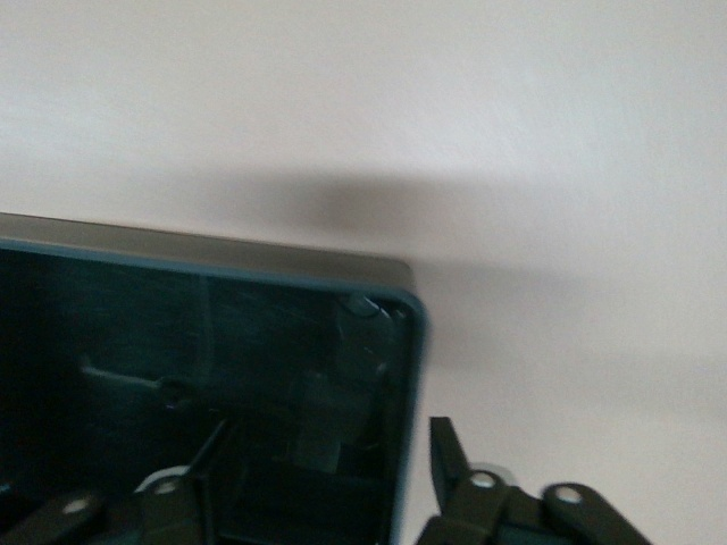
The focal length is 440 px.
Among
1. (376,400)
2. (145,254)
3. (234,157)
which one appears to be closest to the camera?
(145,254)

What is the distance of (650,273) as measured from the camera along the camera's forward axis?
24.5cm

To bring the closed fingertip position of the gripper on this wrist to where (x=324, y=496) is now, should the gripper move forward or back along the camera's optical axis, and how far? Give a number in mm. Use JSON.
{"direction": "forward", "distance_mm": 72}

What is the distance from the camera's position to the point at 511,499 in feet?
0.356

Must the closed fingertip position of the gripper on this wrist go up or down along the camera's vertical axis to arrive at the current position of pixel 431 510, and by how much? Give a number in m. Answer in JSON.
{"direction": "down", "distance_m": 0.104}

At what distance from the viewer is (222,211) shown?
0.898 ft

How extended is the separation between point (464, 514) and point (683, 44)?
25.0cm

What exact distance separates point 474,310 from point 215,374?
15.5 centimetres

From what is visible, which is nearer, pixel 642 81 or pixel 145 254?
pixel 145 254

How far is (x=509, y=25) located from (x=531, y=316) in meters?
0.160

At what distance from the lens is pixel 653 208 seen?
23.8 cm

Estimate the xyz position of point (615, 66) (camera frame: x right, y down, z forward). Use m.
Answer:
(0.129, -0.108, 0.225)

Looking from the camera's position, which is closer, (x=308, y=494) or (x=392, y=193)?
(x=308, y=494)

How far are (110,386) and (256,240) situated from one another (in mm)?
120

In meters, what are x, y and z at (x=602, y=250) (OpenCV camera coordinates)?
(0.133, -0.013, 0.246)

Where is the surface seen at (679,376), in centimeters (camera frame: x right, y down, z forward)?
(18.4, 6.0, 25.6)

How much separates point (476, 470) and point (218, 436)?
0.263 feet

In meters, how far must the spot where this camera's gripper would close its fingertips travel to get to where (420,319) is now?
0.053

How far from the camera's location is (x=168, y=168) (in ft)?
0.894

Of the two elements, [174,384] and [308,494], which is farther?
[174,384]

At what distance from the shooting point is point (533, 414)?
274 mm

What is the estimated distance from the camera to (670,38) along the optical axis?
0.719 ft

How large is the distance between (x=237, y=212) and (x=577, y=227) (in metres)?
0.200

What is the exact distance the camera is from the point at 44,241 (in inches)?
6.53

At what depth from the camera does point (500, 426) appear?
279 millimetres

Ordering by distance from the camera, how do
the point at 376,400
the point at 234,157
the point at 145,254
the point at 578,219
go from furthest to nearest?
1. the point at 234,157
2. the point at 578,219
3. the point at 376,400
4. the point at 145,254

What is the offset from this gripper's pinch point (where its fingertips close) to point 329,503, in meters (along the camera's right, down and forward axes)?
(-0.009, 0.065, 0.073)
